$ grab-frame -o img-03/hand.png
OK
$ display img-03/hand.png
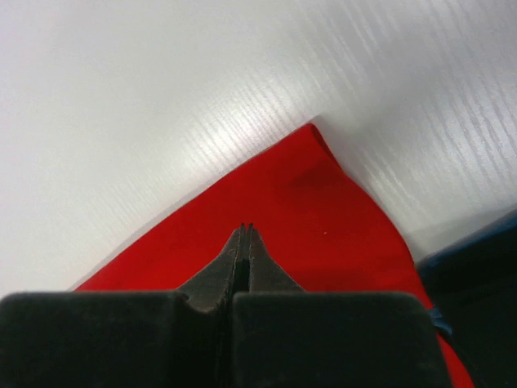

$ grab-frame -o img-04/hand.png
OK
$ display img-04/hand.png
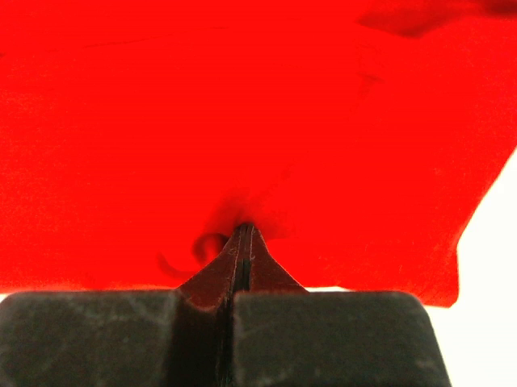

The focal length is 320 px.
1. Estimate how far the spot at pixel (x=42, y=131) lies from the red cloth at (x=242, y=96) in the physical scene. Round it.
roughly 8 cm
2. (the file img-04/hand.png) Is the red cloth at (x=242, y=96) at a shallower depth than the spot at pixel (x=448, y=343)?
yep
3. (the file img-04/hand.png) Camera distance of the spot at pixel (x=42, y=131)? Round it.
The spot at pixel (x=42, y=131) sits about 13 cm away.
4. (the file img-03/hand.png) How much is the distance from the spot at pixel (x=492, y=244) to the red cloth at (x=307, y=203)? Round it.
The distance is about 9 cm.
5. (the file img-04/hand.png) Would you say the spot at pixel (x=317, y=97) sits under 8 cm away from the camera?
nope
